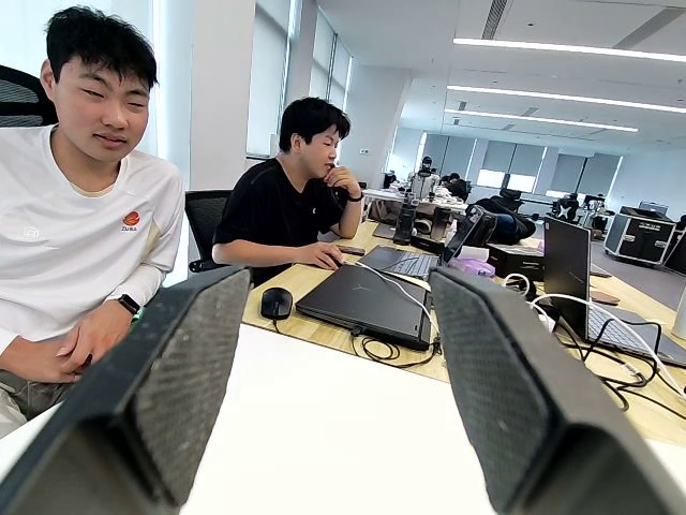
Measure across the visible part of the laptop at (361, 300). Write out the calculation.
True span: about 28.3 cm
Edges: (317, 286), (430, 324)
Apparent span = sqrt((430 - 317)^2 + (324 - 286)^2) = 119 px
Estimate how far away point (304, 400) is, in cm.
43.1
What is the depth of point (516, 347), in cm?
5.8
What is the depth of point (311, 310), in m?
0.67
